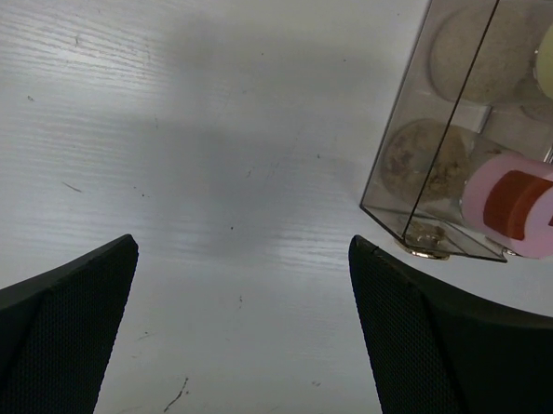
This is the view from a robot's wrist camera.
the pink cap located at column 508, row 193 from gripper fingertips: 13cm
